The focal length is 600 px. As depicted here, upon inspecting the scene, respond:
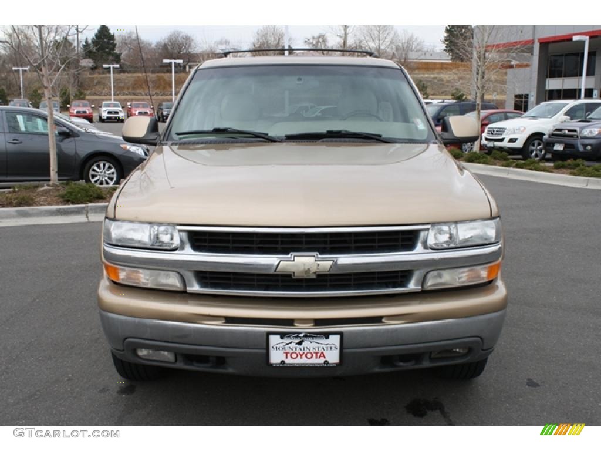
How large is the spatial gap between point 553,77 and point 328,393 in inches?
1675

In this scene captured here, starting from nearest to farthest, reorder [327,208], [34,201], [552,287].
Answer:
[327,208]
[552,287]
[34,201]

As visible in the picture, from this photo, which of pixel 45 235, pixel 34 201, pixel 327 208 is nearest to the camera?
pixel 327 208

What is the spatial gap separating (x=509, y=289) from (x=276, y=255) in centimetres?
325

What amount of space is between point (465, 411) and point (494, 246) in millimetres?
935

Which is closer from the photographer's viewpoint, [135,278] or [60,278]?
[135,278]

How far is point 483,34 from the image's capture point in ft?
64.1

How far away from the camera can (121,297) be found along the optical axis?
111 inches

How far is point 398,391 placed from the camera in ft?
11.1

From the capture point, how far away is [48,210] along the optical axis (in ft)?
27.9

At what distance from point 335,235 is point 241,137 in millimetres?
1449

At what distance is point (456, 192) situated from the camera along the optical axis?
2969 millimetres

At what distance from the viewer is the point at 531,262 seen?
6152mm

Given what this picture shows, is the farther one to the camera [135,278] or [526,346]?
[526,346]

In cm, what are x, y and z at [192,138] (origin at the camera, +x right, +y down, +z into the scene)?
(-72, -58, 396)

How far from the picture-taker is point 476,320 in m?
2.77

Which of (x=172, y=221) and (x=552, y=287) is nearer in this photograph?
(x=172, y=221)

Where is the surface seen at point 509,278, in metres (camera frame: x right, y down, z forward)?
(1.95, 0.50, 5.57)

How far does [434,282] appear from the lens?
281 cm

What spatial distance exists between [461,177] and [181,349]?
1.71 metres

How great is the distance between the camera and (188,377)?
11.7 ft

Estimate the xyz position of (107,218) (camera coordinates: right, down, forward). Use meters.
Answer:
(-0.95, -0.04, 2.94)

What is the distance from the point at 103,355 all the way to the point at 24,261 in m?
2.84
